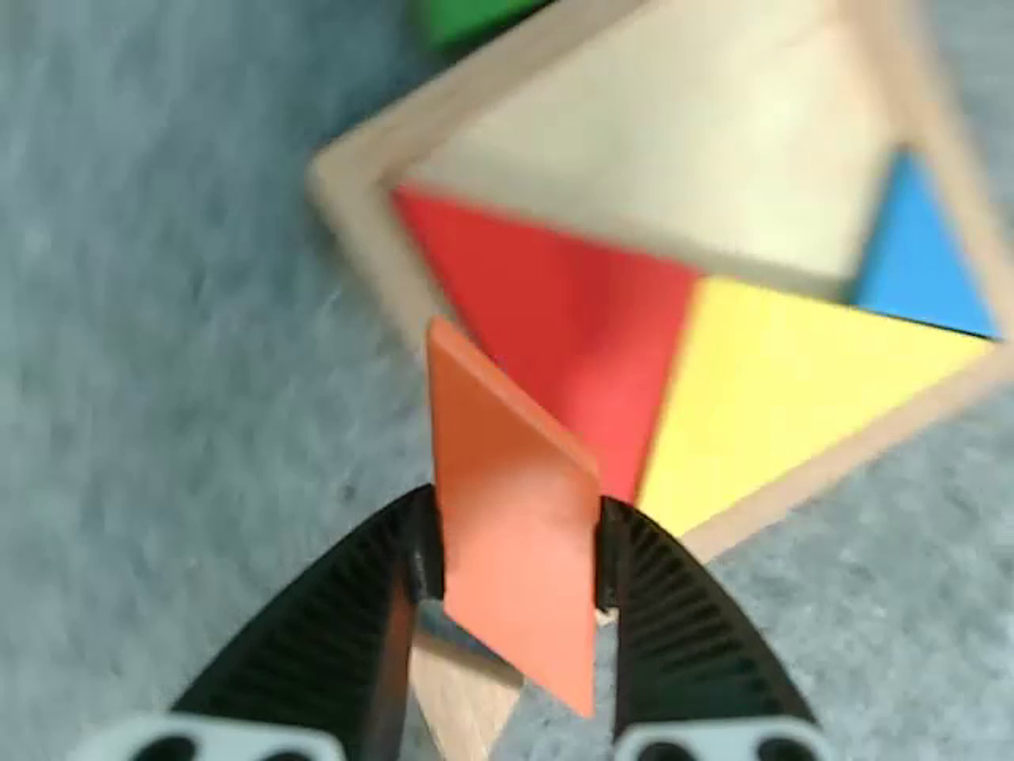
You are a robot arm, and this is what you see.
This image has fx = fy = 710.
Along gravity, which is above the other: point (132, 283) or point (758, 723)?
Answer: Point (758, 723).
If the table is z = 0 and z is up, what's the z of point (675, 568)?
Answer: ~62 millimetres.
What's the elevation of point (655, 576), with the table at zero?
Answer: ~64 millimetres.
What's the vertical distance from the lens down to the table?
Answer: ~160 millimetres.
